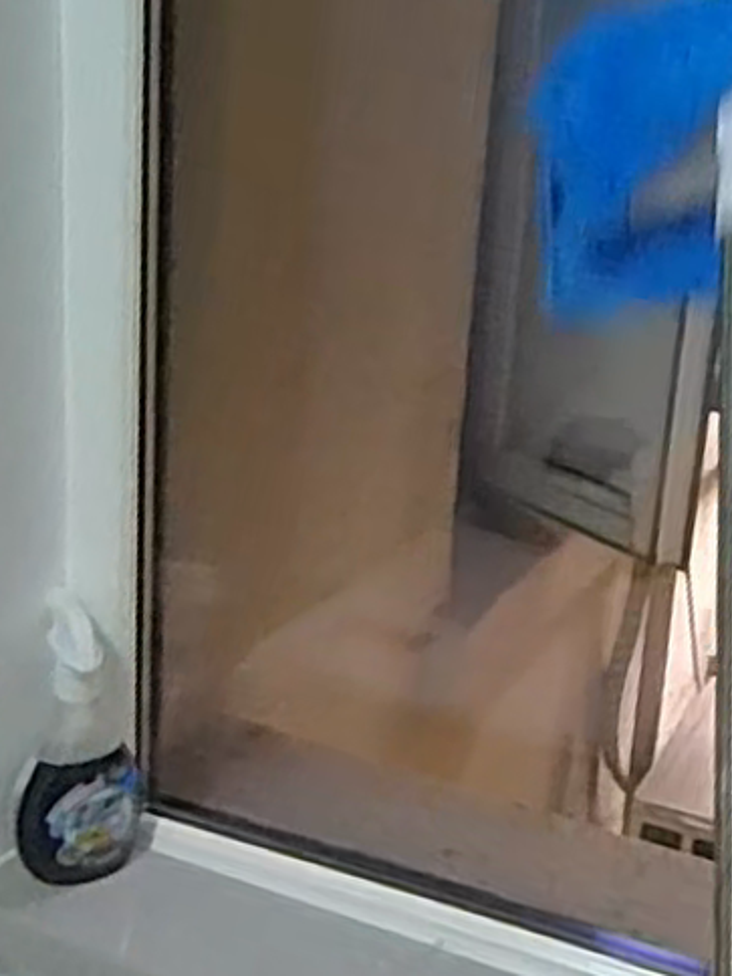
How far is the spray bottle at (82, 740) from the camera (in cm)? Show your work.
Edge pixels: (77, 596), (38, 880)
Actual span ≈ 19.7 cm
Apparent span = √((77 − 38)² + (880 − 596)²) = 287 px
Focal length ≈ 1270 px
Distance = focal length × actual span / apparent span = 1270 × 19.7 / 287 = 87.2 cm
